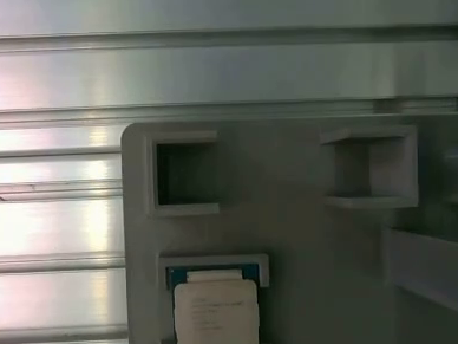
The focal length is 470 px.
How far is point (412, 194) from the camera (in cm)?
21.5
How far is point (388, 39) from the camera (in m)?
0.259
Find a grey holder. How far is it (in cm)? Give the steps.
Position in the image: (375, 166)
Opposite edges: (368, 128), (372, 208)
Apparent size = sqrt((372 - 368)^2 + (208 - 128)^2) = 80 px
Actual size ≈ 3.8 cm
Depth = focal length * actual size / apparent size = 470 * 3.8 / 80 = 22.3 cm
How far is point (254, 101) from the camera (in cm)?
25.7
